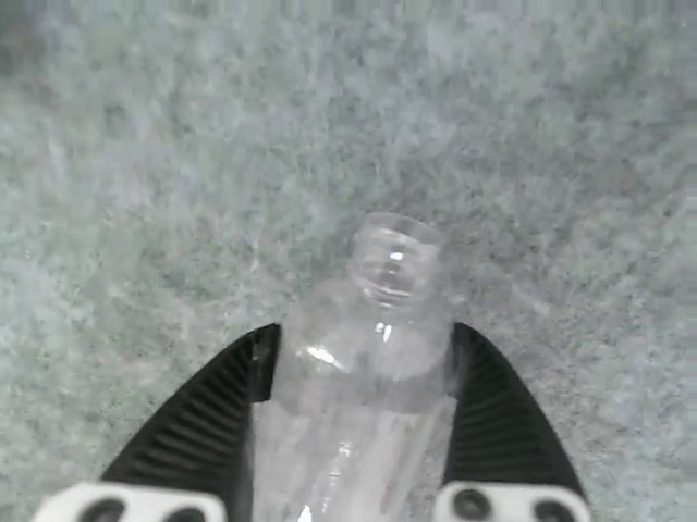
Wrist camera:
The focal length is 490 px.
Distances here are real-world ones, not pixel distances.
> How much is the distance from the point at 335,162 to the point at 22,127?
3.1 in
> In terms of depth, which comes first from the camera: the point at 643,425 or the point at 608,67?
the point at 608,67
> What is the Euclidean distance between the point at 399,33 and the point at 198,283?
3.2 in
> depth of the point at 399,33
4.4 in
